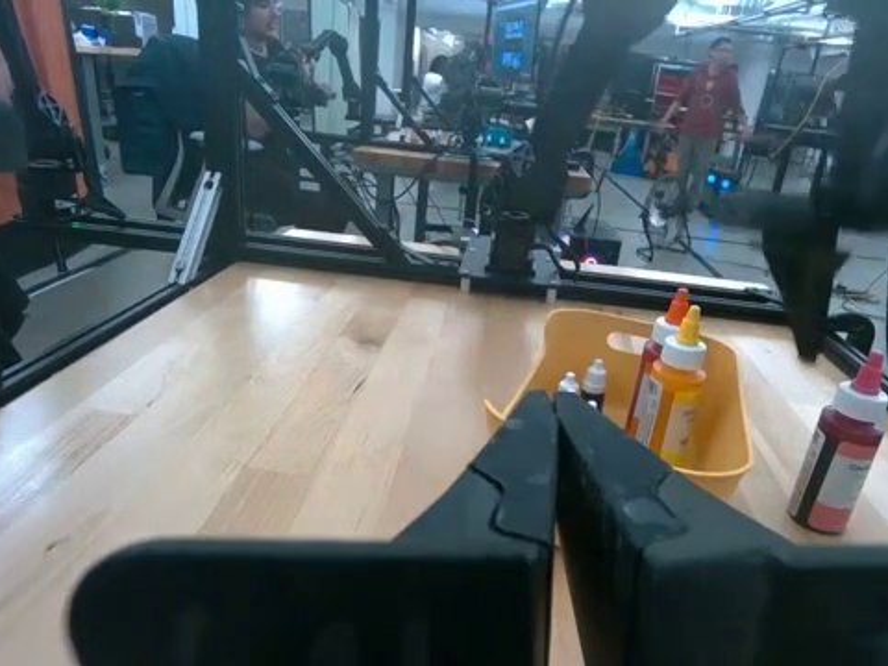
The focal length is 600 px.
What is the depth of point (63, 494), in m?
0.340
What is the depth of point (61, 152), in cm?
75.8
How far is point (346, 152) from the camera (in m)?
1.955
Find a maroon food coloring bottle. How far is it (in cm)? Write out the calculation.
Pixel: (838, 465)
Edge pixels: (813, 529), (879, 352)
Size in pixels = sqrt((879 - 813)^2 + (529 - 352)^2) = 189 px
True size ≈ 11.9 cm
Distance from the camera = focal length * true size / size in pixels = 600 * 11.9 / 189 = 37.8 cm
